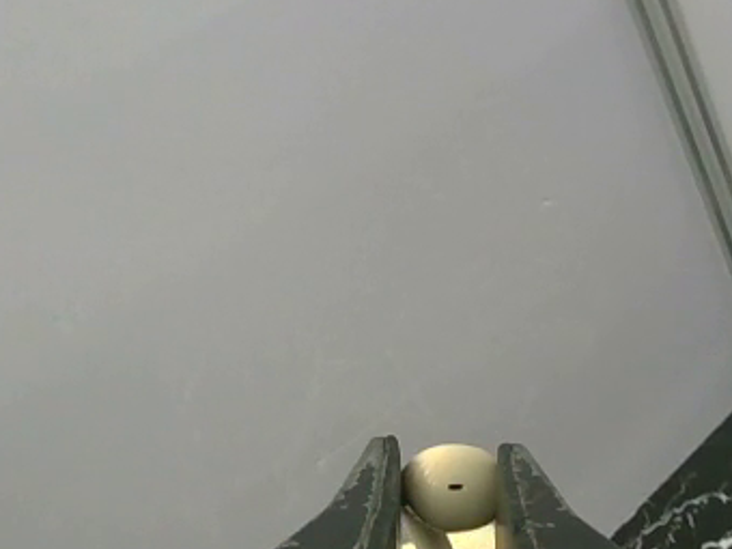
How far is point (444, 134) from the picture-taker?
0.702 metres

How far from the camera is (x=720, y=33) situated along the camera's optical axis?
0.759 metres

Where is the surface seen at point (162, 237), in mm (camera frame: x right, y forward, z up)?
(-139, 606, 24)

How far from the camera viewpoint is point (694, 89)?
2.618 feet

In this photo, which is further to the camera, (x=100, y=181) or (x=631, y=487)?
(x=631, y=487)

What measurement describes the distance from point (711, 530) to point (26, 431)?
528 mm

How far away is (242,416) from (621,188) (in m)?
0.410

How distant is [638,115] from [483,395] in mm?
309

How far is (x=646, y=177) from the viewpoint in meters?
0.798

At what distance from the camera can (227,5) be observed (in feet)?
2.062

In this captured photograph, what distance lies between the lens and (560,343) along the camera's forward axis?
2.464 ft

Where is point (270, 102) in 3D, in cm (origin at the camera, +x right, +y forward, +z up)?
(-6.8, 64.1, 12.4)

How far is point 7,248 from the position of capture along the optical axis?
56.5 centimetres

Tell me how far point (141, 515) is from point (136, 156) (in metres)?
0.247

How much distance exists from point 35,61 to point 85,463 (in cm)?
26.3

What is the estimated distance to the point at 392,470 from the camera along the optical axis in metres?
0.127

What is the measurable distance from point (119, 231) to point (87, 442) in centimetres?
14.4

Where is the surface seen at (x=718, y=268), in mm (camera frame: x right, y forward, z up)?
(363, 840, 7)

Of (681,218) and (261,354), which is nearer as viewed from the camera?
(261,354)

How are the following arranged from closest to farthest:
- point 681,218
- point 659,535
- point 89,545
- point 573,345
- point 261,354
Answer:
point 89,545
point 261,354
point 659,535
point 573,345
point 681,218

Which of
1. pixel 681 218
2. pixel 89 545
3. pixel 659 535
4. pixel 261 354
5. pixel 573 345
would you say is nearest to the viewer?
pixel 89 545

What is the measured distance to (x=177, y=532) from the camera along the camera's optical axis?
60.4 centimetres

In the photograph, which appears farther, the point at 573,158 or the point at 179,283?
the point at 573,158
